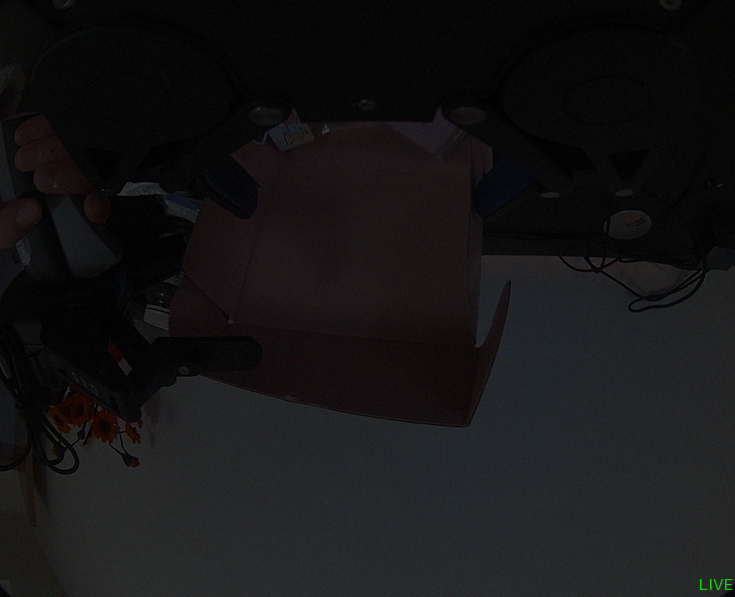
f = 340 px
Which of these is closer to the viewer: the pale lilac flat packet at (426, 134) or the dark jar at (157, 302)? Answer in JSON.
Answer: {"estimate": "pale lilac flat packet"}
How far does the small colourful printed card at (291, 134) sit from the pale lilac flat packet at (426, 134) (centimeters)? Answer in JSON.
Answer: {"estimate_cm": 10.3}
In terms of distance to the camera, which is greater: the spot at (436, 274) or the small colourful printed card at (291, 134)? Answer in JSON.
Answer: {"estimate": "small colourful printed card at (291, 134)"}
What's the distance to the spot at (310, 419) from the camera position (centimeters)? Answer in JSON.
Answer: {"estimate_cm": 48.2}
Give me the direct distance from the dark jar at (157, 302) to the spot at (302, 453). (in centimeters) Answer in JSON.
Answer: {"estimate_cm": 30.9}
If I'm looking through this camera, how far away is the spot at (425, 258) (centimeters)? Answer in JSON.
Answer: {"estimate_cm": 20.0}
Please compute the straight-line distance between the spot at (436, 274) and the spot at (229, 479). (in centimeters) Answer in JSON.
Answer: {"estimate_cm": 52.7}
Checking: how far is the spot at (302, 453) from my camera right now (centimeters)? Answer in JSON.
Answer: {"estimate_cm": 46.8}
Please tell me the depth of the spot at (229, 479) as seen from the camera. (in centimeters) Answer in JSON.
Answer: {"estimate_cm": 50.2}
